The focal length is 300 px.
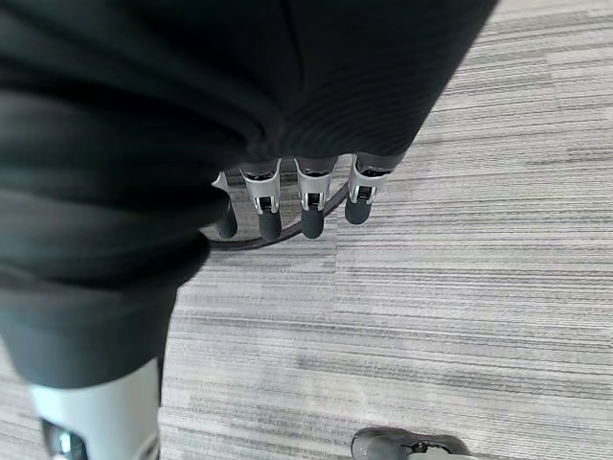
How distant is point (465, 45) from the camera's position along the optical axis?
6.5 cm

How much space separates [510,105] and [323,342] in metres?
0.59

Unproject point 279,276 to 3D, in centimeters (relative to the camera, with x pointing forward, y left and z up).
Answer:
(63.0, 2.7, -6.6)

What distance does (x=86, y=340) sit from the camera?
0.171 ft

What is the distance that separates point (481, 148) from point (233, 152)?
2.171 feet

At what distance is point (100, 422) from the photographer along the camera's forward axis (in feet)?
0.20

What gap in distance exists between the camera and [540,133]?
1.846 feet

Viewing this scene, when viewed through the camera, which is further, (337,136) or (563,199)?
(563,199)

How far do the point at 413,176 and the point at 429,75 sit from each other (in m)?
0.58

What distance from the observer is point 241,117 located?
6.4 centimetres

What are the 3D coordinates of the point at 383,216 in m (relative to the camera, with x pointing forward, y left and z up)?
(0.600, -0.182, 0.057)

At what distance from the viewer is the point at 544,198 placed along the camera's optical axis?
0.54 metres

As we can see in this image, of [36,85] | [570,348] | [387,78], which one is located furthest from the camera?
[570,348]

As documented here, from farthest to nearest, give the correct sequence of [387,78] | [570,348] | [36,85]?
[570,348] → [387,78] → [36,85]

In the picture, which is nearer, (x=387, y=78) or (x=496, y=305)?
(x=387, y=78)

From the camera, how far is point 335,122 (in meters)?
0.09

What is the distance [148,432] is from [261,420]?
56.2 cm

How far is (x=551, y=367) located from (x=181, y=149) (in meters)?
0.65

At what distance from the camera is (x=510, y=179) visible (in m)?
0.56

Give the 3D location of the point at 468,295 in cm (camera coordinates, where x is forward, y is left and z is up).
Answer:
(53.1, -31.0, -8.9)

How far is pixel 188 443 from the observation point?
0.60 metres

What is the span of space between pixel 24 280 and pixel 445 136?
2.307 feet
